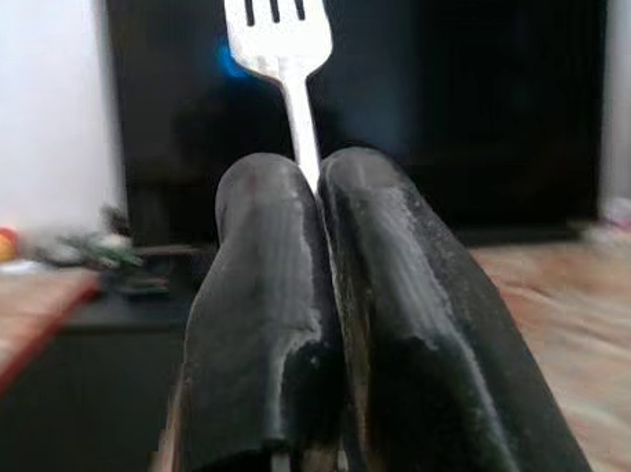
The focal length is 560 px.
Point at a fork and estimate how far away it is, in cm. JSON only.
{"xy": [287, 50], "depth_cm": 12.7}
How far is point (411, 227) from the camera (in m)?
0.070
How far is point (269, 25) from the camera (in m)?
0.129
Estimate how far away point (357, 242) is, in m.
0.071
